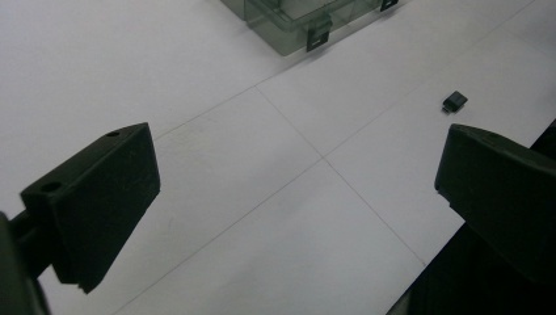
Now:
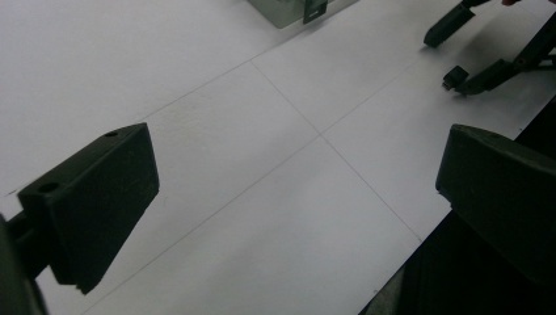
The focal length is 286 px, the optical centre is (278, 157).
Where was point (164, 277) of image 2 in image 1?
[167, 299]
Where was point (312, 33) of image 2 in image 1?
[315, 60]
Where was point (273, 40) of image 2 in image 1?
[277, 66]
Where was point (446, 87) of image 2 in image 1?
[446, 112]
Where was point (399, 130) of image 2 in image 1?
[400, 153]
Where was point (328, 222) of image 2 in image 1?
[331, 245]
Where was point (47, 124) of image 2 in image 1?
[60, 146]
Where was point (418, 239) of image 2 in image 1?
[422, 263]
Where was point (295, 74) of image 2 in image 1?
[299, 99]
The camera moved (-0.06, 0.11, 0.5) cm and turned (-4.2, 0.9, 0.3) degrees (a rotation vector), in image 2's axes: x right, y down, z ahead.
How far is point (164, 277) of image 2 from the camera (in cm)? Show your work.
In image 1: (167, 299)
Lens distortion: small
Without the rotation = (167, 299) rotated by (4.2, -0.9, -0.3) degrees = (166, 275)
Parallax in x = 166 - 164 = 2 px, too small to triangulate
Estimated depth ≈ 17.3 cm
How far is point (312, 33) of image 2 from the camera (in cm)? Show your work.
In image 1: (315, 60)
Lens distortion: small
Without the rotation = (315, 60) rotated by (4.2, -0.9, -0.3) degrees = (311, 36)
Parallax in y = 36 - 33 = 3 px, too small to triangulate
Estimated depth ≈ 27.2 cm
